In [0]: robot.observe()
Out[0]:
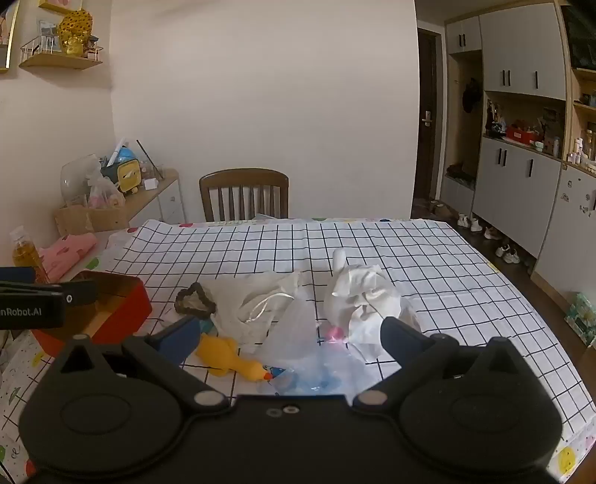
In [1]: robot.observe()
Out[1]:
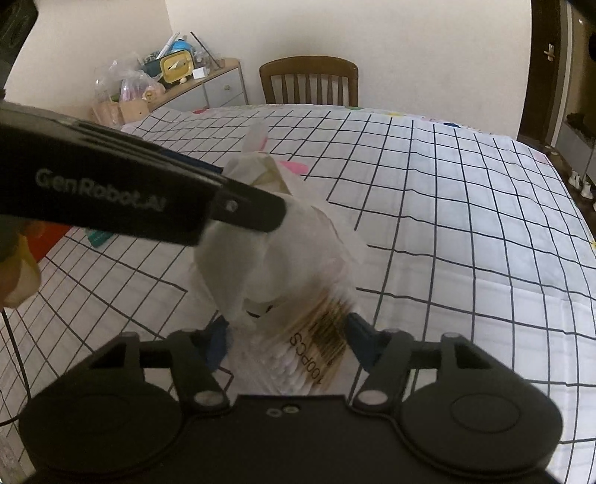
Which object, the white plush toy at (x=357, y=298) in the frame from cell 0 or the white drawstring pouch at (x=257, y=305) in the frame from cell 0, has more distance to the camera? The white drawstring pouch
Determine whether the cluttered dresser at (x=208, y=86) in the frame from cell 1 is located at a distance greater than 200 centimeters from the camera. No
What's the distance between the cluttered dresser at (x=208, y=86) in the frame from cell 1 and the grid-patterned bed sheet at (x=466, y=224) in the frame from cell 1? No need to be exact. 108 centimeters
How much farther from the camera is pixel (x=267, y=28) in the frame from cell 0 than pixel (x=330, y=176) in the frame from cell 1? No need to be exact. 70 centimeters
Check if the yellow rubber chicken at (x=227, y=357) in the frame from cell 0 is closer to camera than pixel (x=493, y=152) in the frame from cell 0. Yes
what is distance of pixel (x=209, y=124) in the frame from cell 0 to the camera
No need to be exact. 125 centimeters
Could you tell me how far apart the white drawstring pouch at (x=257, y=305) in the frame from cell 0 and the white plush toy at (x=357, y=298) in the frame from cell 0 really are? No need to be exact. 16 centimeters
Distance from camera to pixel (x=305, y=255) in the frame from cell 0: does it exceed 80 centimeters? No
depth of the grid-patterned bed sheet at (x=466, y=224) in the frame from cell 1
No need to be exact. 24 centimeters
